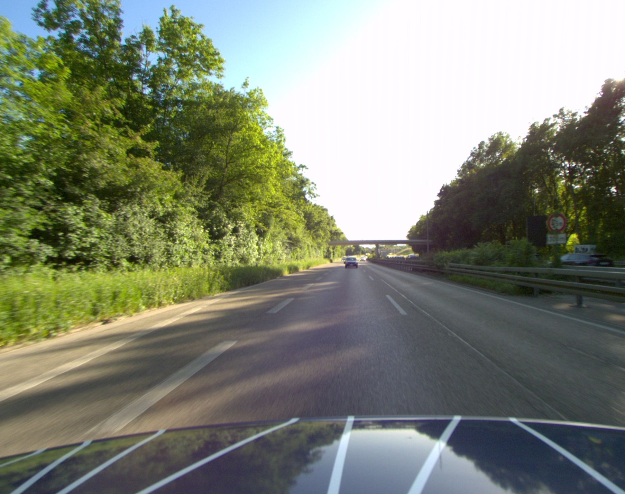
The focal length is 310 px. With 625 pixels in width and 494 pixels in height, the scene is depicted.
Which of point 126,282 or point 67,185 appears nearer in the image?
point 126,282

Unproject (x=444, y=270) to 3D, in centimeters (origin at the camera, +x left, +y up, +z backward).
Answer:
(-832, -148, -1863)

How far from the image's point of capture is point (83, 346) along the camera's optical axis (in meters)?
6.92

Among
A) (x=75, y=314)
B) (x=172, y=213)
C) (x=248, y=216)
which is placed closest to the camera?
(x=75, y=314)

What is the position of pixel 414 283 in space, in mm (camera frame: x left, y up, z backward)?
(-6006, -2145, -17695)

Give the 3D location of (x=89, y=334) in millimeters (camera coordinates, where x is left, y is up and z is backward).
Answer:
(5176, -2070, -8103)

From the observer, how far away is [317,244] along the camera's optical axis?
66.2 metres

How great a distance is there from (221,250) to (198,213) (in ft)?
9.57

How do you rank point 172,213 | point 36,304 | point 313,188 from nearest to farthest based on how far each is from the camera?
point 36,304 → point 172,213 → point 313,188

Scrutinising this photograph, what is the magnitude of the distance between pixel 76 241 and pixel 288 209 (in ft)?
71.6

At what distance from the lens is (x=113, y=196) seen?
14.2 m

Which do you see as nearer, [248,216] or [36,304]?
[36,304]

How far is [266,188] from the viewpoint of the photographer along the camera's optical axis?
105ft

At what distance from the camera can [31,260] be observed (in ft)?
34.9

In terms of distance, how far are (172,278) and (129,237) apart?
12.7 ft

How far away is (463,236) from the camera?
206 feet

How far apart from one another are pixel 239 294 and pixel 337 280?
799cm

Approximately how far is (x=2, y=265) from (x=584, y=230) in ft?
168

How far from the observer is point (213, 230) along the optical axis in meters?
23.1

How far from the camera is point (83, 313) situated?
322 inches

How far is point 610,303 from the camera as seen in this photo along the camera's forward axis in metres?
6.30

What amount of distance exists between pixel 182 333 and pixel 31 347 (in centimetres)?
262

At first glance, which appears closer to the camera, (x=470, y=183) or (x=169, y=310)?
(x=169, y=310)
